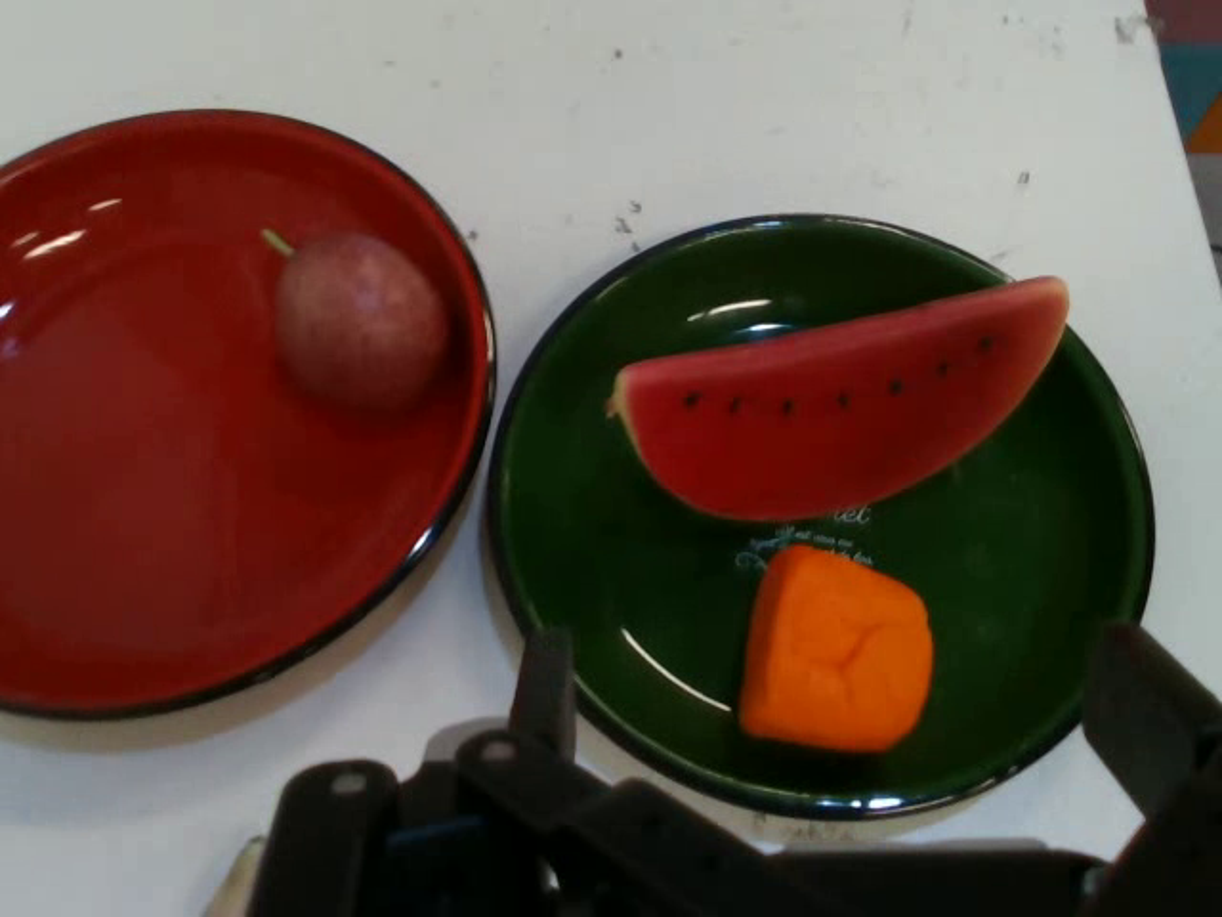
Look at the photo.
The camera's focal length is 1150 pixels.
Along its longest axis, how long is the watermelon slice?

14.0 cm

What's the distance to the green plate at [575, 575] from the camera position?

41.0 cm

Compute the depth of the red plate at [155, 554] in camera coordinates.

42.4 cm

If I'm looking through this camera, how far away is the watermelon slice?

38.1 cm

